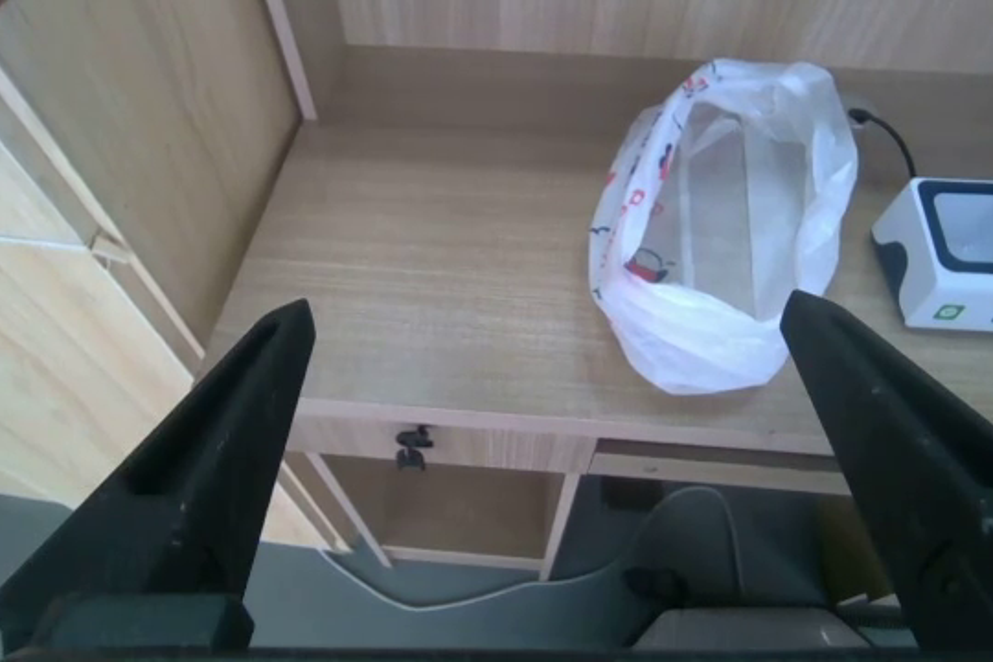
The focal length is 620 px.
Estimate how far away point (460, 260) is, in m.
0.545
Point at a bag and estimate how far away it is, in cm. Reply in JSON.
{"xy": [716, 227], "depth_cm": 56.3}
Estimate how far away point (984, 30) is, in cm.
66.4
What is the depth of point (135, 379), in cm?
56.7
